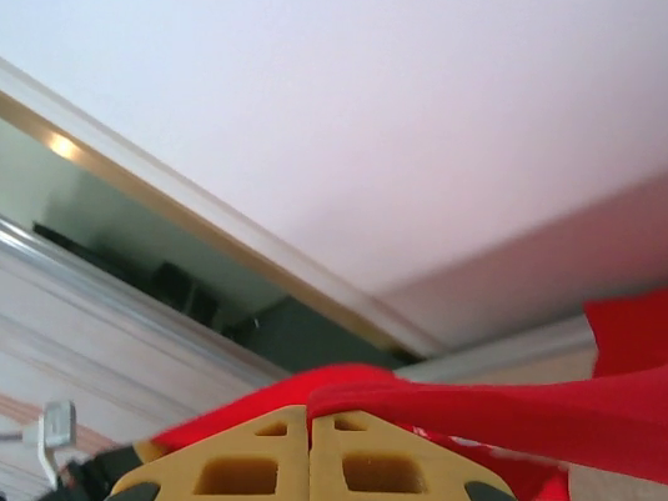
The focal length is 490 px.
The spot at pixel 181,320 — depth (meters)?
Approximately 0.947m
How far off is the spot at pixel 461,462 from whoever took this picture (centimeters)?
Approximately 7.0cm
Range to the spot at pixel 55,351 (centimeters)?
Approximately 81.4cm
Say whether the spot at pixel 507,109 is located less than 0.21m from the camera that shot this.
Nope
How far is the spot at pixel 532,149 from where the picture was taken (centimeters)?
Approximately 54.3cm
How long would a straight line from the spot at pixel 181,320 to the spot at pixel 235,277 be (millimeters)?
Approximately 2696mm
